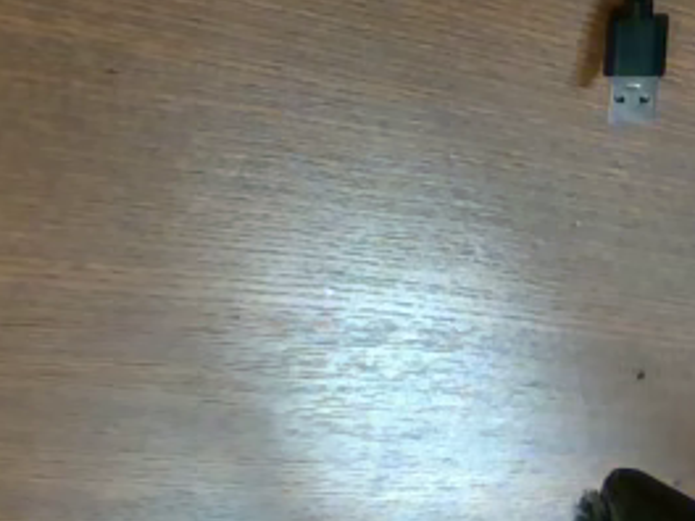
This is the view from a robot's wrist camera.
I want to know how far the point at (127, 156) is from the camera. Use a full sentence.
From where the picture was taken, the point at (127, 156) is about 22.0 centimetres away.
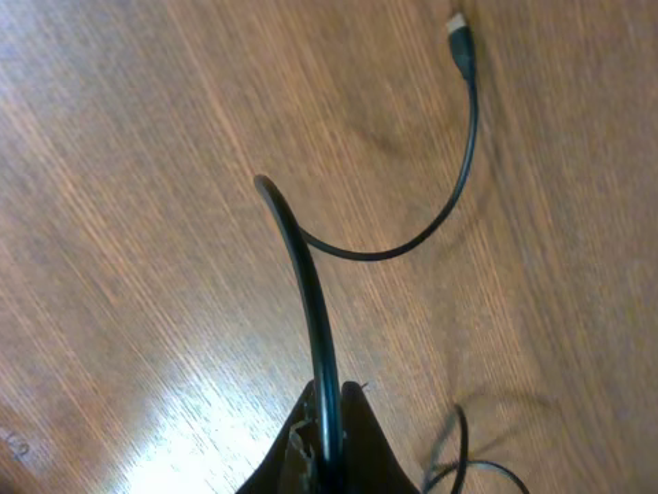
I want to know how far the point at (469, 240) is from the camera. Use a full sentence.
From where the picture was taken, the point at (469, 240) is about 22.6 centimetres away.
